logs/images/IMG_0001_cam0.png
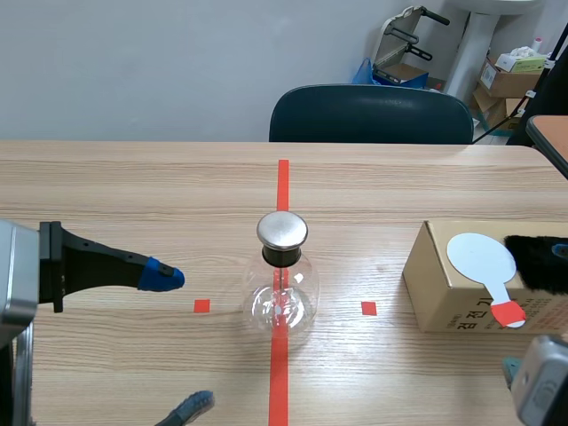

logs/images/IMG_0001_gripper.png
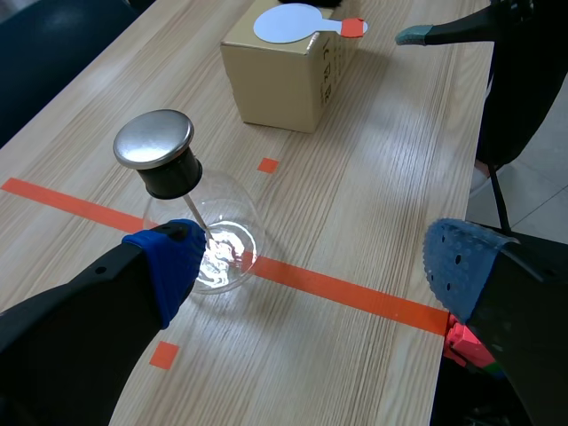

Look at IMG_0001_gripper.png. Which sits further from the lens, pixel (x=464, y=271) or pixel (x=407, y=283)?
pixel (x=407, y=283)

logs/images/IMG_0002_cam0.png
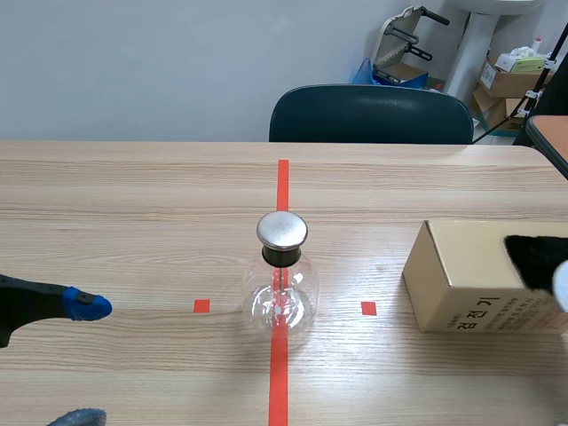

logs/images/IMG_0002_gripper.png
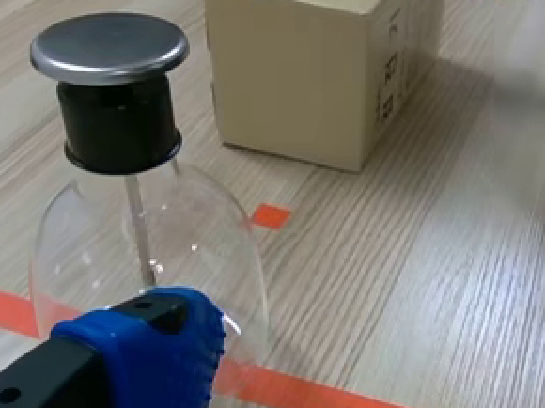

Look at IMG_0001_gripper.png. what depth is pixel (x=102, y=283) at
78 mm

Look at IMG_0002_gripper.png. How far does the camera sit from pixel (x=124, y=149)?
262 mm

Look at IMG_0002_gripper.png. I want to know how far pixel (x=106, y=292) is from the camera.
285 mm

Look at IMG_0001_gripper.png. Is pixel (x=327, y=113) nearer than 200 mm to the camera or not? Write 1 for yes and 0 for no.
0

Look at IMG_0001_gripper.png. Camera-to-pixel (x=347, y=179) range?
365 mm

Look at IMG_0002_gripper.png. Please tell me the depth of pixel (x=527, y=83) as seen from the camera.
547 mm

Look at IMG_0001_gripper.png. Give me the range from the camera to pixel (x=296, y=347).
281 mm

